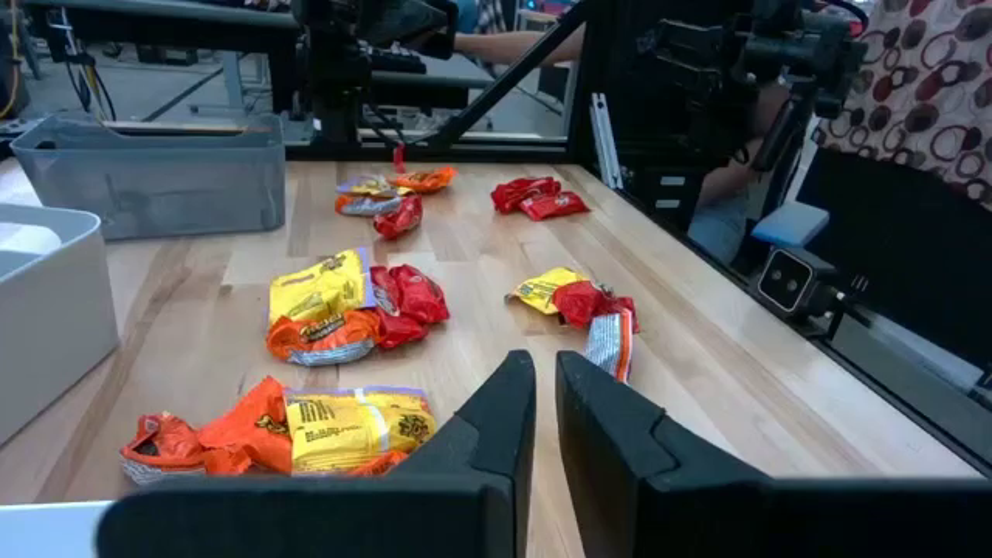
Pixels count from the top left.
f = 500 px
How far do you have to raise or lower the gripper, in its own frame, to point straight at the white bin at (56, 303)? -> down by 4.3 cm
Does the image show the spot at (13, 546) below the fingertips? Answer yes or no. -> yes
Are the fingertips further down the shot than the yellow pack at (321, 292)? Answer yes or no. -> yes
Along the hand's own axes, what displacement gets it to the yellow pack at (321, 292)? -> left by 13.6 cm; down by 6.9 cm; forward by 23.0 cm
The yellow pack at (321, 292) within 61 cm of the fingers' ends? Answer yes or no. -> yes
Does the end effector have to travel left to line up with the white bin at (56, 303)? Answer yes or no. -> yes
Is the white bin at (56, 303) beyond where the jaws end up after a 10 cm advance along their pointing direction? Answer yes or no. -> yes
